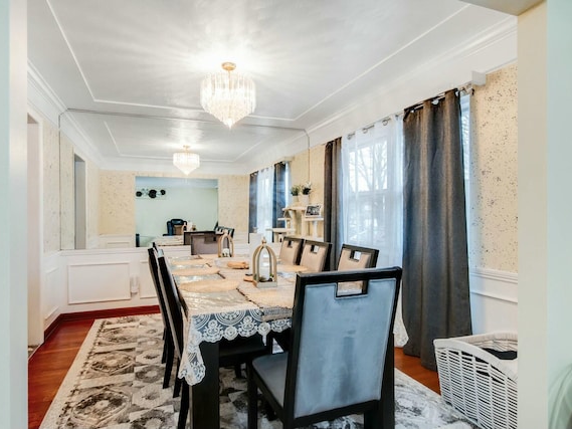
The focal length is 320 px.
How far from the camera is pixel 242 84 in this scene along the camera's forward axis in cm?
248

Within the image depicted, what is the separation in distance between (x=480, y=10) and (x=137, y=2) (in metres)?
2.00

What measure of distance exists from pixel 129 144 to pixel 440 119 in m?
4.31

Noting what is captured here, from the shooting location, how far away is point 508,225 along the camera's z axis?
2159 millimetres

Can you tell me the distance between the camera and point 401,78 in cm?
291

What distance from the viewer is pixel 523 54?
4.06 ft

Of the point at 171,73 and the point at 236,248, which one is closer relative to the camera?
the point at 171,73

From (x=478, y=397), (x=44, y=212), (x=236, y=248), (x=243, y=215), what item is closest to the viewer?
(x=478, y=397)

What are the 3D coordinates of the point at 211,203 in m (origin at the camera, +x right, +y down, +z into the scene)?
(-1.28, -0.19, 5.46)

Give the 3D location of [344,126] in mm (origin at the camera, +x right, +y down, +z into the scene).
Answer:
(693, -1057, 3847)

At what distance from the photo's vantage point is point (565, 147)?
3.88ft

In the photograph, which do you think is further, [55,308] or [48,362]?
[55,308]

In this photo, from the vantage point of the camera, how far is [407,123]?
286 cm

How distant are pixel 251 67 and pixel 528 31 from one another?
6.37 feet

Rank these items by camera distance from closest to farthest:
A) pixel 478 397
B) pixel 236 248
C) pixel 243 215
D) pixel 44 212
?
pixel 478 397 → pixel 44 212 → pixel 236 248 → pixel 243 215

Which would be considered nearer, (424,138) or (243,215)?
(424,138)

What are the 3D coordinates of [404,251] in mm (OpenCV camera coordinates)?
(1038, 326, 2842)

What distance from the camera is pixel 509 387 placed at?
169cm

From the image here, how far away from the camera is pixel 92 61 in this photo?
2.52m

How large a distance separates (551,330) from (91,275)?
4.24m

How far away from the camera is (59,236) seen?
11.9 feet

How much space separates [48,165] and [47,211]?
477 mm

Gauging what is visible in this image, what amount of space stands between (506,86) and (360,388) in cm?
211
